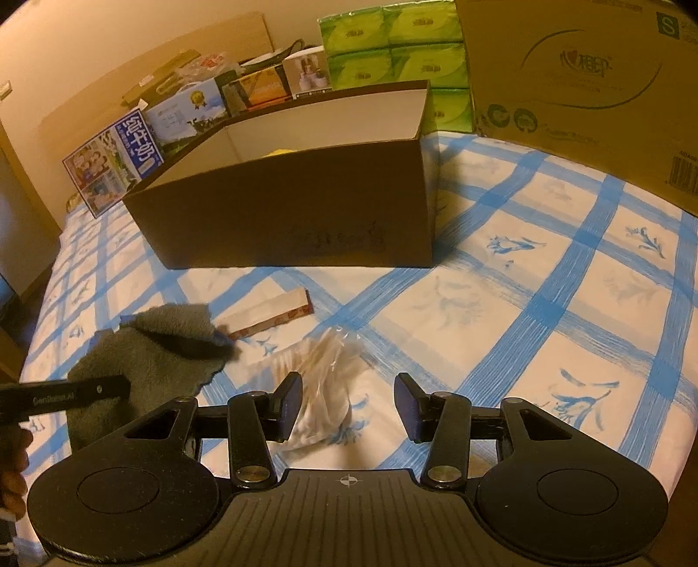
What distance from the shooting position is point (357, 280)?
0.287 meters

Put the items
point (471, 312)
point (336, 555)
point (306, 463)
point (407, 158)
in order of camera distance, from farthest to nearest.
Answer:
point (471, 312), point (407, 158), point (306, 463), point (336, 555)

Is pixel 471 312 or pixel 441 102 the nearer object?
pixel 471 312

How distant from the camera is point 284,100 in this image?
68.1 centimetres

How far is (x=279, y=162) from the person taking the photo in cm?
23.3

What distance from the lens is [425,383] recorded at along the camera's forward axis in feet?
0.678

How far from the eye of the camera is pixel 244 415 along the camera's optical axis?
0.270 ft

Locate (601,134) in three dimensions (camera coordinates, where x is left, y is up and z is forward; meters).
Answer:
(-0.331, 0.217, 0.287)

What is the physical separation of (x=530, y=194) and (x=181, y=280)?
0.425m

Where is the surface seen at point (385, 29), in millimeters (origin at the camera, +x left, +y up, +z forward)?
(-63, 457, 406)

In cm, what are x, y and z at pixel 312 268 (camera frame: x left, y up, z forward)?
(3.5, 3.1, 31.2)

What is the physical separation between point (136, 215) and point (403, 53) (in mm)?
480

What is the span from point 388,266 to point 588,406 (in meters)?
0.201

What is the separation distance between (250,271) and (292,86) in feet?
1.701

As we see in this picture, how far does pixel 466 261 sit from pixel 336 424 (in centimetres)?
17.5

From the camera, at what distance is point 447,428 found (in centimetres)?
7.6

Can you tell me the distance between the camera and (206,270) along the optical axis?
1.180ft

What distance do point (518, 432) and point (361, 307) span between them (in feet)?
0.661

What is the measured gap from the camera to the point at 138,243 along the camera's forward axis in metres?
0.485

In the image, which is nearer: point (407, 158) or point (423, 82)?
point (407, 158)

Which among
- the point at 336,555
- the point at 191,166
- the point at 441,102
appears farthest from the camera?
the point at 441,102

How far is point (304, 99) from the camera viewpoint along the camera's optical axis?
0.407 meters

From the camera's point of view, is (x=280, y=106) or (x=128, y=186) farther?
(x=128, y=186)
